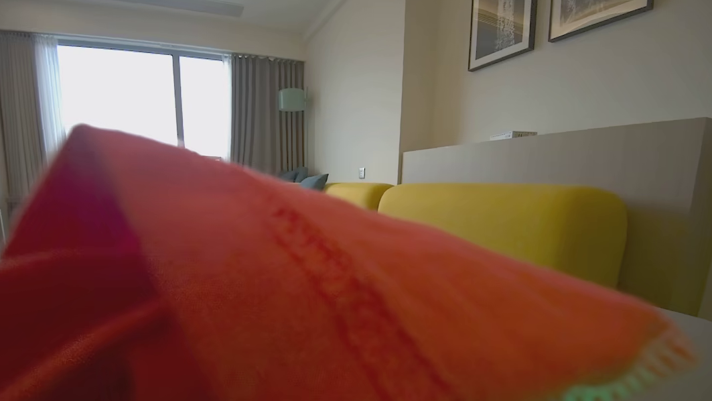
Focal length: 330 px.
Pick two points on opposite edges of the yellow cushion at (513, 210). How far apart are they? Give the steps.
True size ≈ 76.4 cm
Endpoints: (428, 184), (624, 244)
Size in pixels = √((624 − 428)² + (244 − 184)²) = 205 px
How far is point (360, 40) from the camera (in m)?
2.651
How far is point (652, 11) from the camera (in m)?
1.181
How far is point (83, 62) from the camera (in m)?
3.257
